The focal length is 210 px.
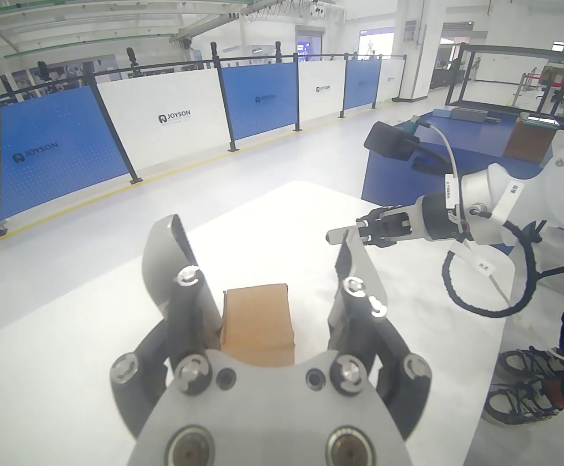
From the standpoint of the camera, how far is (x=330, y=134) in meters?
3.602

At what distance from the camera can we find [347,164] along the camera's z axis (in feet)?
8.364

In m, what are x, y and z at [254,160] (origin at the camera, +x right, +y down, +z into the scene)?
(-0.271, -1.010, 2.936)

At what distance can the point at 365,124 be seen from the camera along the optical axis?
12.957 feet

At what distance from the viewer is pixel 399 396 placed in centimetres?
6.5

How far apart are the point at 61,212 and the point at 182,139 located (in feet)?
5.453

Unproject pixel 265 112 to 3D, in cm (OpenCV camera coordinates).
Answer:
(-13.3, -189.2, 328.8)

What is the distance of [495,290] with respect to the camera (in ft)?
1.096

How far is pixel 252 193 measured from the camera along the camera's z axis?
2.183 m

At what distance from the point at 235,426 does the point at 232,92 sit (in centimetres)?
349.8

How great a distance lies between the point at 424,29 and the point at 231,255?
6.451 meters

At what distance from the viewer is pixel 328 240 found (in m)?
0.295

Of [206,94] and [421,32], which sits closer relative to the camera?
[206,94]

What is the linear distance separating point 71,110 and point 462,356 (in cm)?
327.6

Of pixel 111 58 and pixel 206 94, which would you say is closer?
pixel 206 94

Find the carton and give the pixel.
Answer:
[257, 319]

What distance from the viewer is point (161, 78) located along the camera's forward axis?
2348 millimetres
